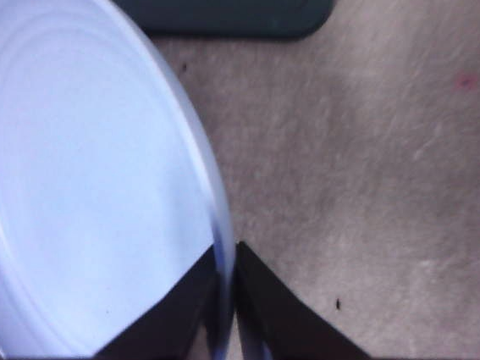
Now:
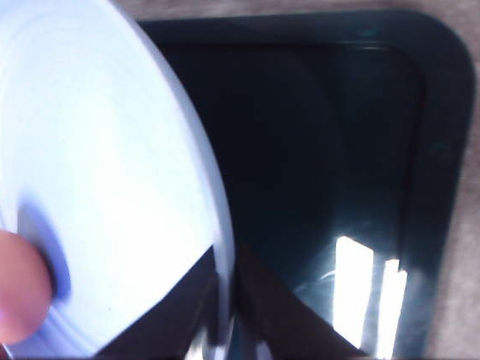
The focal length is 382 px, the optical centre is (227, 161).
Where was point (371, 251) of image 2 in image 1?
out of view
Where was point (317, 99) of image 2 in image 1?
out of view
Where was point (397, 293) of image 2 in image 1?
out of view
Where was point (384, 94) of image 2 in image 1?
out of view
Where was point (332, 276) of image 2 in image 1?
out of view
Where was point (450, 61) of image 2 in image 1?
out of view
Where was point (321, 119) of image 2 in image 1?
out of view
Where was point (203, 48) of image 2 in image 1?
out of view
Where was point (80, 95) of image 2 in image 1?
out of view
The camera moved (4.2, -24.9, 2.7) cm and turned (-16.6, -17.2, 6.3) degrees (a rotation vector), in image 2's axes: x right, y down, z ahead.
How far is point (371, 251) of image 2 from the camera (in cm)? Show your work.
Match in image 1: out of view, so can't triangulate
Depth ≈ 12.9 cm
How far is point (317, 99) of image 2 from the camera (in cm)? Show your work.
Match in image 1: out of view, so can't triangulate
Depth ≈ 13.1 cm
